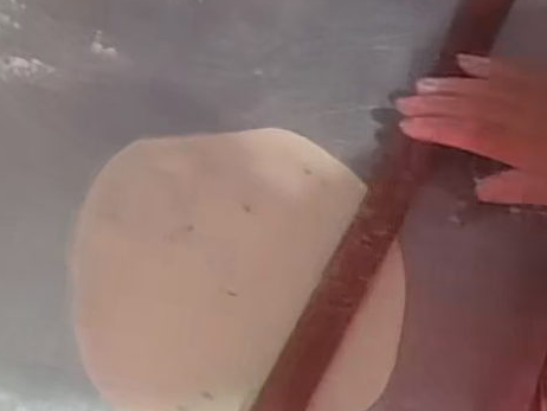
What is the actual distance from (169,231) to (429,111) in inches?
7.63

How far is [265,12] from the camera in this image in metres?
0.54

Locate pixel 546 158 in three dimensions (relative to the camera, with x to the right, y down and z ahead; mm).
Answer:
(173, -31, 474)

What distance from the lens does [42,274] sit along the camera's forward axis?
1.532 feet

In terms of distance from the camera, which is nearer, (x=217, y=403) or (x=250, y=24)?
(x=217, y=403)

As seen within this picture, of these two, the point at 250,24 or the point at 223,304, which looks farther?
the point at 250,24

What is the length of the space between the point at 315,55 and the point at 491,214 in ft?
0.56

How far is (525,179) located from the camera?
0.48 meters

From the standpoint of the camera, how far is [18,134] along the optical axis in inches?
19.57

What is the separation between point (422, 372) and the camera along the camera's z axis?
0.49 metres

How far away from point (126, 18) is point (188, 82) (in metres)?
0.07

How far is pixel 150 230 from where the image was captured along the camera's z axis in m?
0.48

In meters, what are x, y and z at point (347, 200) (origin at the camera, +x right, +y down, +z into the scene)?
(0.051, -0.004, 0.506)

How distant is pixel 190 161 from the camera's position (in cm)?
49.7

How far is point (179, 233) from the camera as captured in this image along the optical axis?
1.580ft

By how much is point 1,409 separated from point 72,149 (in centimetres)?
18.1

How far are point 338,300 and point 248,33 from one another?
21.5 cm

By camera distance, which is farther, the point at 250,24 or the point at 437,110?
the point at 250,24

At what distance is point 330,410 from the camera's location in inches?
18.13

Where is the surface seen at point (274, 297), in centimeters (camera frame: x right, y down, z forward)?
(0.0, 6.2, 48.2)

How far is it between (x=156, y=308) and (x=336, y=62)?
0.23 metres
